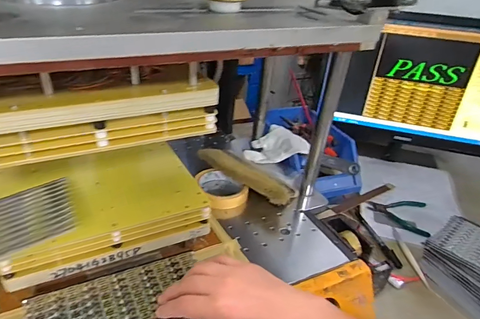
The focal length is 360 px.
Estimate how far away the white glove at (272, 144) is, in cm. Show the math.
Edge pixels: (243, 156), (304, 138)
Real size across the view ≈ 12.8 cm
Apparent size = sqrt((304 - 243)^2 + (156 - 138)^2) = 64 px
Distance = focal length * real size / apparent size = 360 * 12.8 / 64 = 72.0 cm
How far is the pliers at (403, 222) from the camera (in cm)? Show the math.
Edge pixels: (367, 203), (430, 235)
Real size across the view ≈ 14.3 cm
Apparent size = sqrt((430 - 367)^2 + (235 - 203)^2) = 71 px
Distance = focal length * real size / apparent size = 360 * 14.3 / 71 = 72.5 cm
